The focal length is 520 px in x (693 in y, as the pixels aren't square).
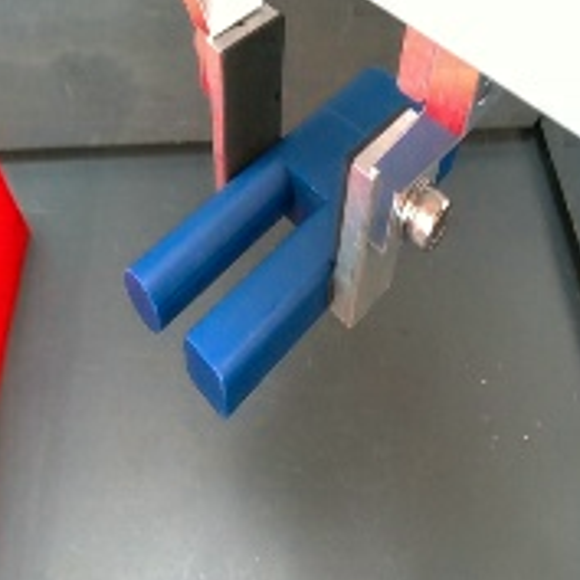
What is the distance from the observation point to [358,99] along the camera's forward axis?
178 millimetres

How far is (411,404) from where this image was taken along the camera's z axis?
8.84 inches

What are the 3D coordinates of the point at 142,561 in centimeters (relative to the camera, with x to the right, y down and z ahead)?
(-5.8, 8.0, 19.4)

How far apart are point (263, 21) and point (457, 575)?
0.16 meters

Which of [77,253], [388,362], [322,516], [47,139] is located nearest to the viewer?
[322,516]

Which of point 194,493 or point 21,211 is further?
point 21,211

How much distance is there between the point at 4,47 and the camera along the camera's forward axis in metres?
0.27

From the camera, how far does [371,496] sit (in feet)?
0.68

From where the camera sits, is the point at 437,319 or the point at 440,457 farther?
the point at 437,319

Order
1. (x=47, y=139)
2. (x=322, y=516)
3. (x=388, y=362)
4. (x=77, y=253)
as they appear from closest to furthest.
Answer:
(x=322, y=516), (x=388, y=362), (x=77, y=253), (x=47, y=139)

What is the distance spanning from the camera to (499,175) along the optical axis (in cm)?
28.3

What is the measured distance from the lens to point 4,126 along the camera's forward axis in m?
0.28

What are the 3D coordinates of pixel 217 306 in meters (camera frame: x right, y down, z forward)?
(-0.019, 0.003, 0.132)

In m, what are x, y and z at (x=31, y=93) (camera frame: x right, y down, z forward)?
(-0.141, -0.080, 0.277)

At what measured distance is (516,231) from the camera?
267 mm

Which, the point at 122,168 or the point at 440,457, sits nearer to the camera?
the point at 440,457

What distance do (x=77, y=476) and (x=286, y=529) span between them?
3.53 inches

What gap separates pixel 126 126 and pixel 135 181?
23 millimetres

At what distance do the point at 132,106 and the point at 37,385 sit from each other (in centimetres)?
12.3

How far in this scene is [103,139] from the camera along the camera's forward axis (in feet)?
0.93

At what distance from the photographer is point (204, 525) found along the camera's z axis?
20.0 cm

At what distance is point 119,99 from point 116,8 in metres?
0.03

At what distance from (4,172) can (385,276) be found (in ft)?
0.79
